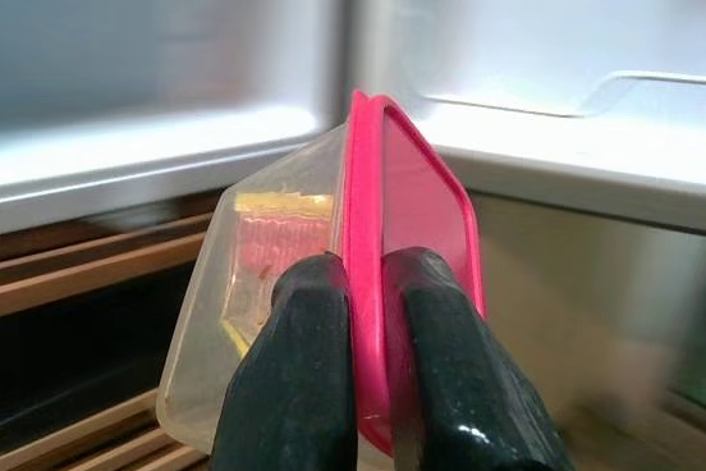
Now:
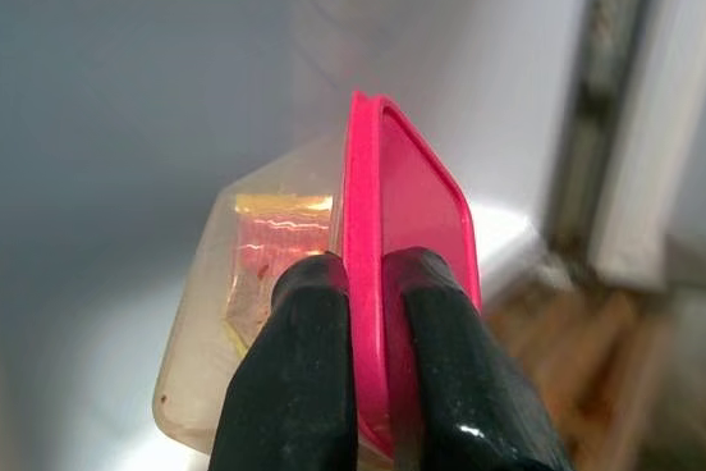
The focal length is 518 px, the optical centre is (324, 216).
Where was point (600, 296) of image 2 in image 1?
hidden
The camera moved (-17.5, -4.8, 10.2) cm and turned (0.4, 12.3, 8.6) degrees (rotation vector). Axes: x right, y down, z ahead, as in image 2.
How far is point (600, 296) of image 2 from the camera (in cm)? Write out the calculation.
Match in image 1: hidden, so can't triangulate
Estimated depth ≈ 35.9 cm
